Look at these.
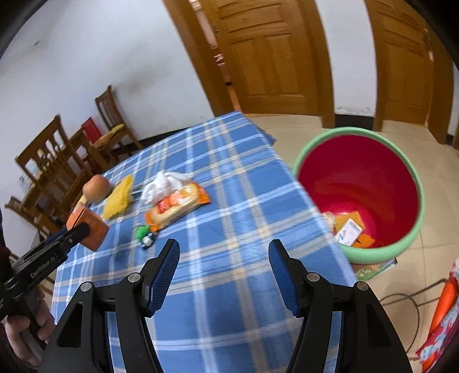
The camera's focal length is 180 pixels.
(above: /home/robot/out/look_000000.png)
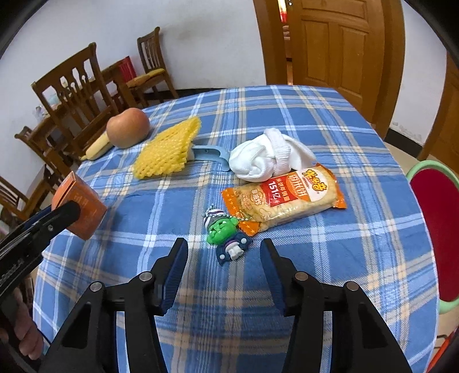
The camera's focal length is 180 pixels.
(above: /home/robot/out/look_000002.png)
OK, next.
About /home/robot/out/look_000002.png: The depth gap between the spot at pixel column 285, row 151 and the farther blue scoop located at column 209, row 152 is 0.063 meters.
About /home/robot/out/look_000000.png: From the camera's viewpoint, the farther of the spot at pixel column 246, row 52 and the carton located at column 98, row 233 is the spot at pixel column 246, row 52.
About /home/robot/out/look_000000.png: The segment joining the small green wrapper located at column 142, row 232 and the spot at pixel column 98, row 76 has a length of 2.068 meters.
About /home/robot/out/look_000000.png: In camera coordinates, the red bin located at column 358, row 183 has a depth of 0.330 meters.
